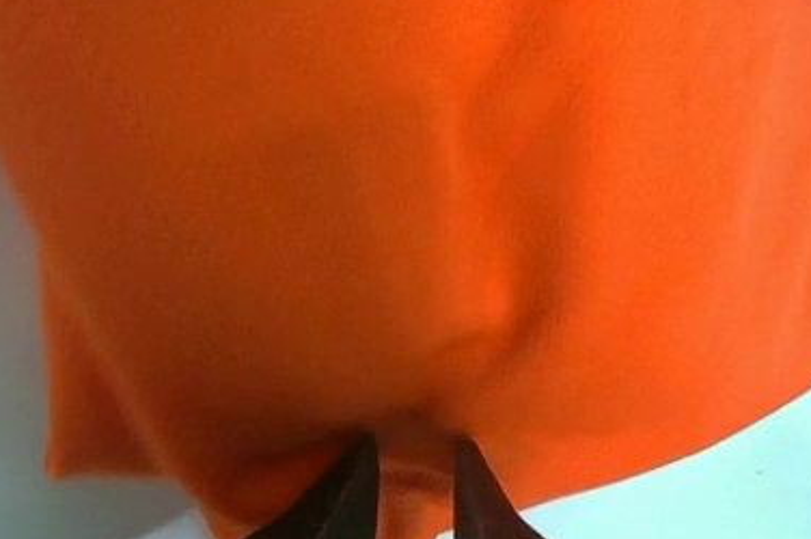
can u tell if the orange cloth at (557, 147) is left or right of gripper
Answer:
right
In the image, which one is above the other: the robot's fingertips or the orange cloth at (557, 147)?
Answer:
the orange cloth at (557, 147)
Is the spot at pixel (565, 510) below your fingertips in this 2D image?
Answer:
yes
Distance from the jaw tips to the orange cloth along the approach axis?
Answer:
about 0.037 m
